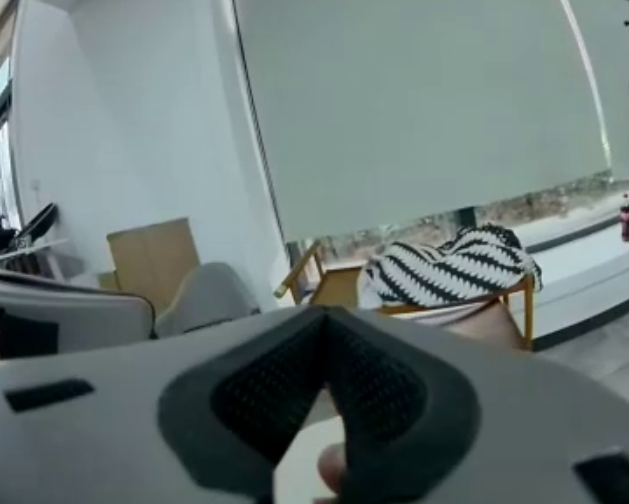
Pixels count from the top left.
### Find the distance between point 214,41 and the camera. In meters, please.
About 0.867 meters.

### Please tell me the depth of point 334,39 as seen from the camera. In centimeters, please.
Estimated at 93.5 centimeters.

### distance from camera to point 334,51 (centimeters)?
Point 334,51 sits about 95.7 centimeters away.

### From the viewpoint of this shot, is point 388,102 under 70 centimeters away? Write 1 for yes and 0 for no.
0

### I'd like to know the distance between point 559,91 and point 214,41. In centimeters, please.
Roughly 161.2 centimeters.

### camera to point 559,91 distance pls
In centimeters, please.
Around 78.0 centimeters.

